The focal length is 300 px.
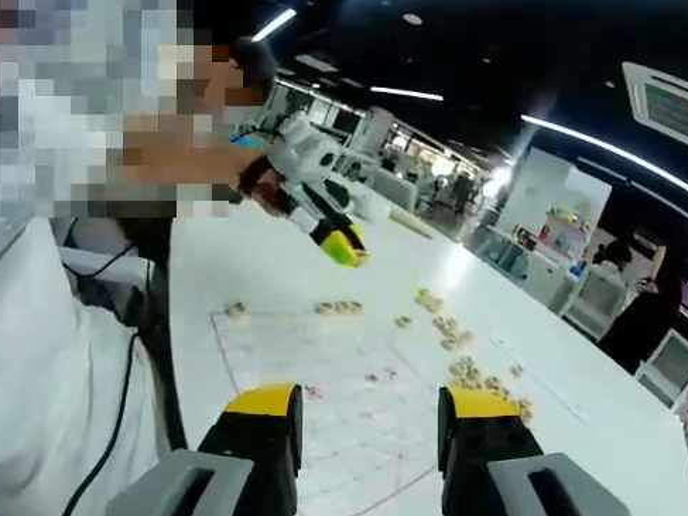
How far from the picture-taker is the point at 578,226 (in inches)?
120.14

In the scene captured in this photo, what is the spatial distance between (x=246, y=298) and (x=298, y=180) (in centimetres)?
18.3

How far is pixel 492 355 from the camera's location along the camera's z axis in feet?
1.67

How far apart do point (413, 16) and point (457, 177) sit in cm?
298.1

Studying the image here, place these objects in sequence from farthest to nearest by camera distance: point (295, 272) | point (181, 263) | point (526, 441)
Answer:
point (295, 272) → point (181, 263) → point (526, 441)

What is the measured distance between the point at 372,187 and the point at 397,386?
65.52 inches

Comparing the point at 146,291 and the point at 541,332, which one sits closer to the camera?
the point at 146,291

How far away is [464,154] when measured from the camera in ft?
15.34

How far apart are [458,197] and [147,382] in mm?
5200

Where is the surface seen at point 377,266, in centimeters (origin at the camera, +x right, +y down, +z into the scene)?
(8.2, 2.1, 72.1)

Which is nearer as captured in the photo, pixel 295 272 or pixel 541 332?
pixel 295 272

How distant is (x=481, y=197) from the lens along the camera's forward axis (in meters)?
4.68

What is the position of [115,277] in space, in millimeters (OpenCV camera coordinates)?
(-414, 39, 420)

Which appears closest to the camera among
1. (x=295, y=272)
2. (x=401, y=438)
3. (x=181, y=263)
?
(x=401, y=438)

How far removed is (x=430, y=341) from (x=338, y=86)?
18.100 feet

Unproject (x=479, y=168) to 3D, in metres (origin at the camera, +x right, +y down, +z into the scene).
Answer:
(2.334, -1.545, 4.633)

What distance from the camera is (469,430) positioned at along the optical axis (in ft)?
0.23

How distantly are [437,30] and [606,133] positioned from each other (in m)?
2.45

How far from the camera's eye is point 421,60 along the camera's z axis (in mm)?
3376

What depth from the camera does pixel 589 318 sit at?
6.083 ft

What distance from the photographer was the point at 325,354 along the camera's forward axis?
14.62 inches

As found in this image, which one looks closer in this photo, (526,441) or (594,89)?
(526,441)

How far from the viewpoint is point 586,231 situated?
2956mm
